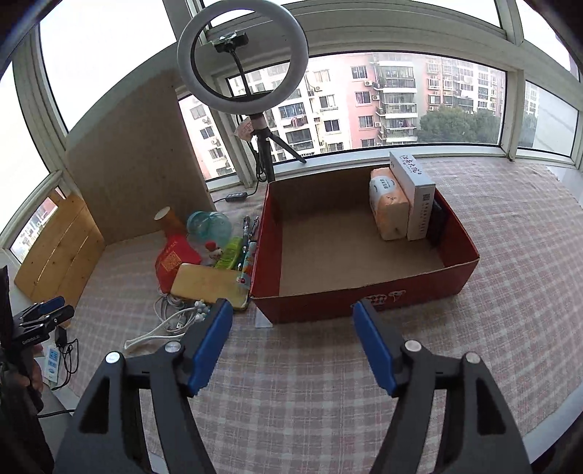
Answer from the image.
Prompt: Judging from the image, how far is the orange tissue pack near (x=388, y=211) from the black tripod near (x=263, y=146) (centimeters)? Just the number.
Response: 29

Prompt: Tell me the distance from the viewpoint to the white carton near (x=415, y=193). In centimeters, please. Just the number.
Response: 29

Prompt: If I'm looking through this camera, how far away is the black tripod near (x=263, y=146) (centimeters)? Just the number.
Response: 45

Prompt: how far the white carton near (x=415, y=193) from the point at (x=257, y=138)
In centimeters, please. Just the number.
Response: 34

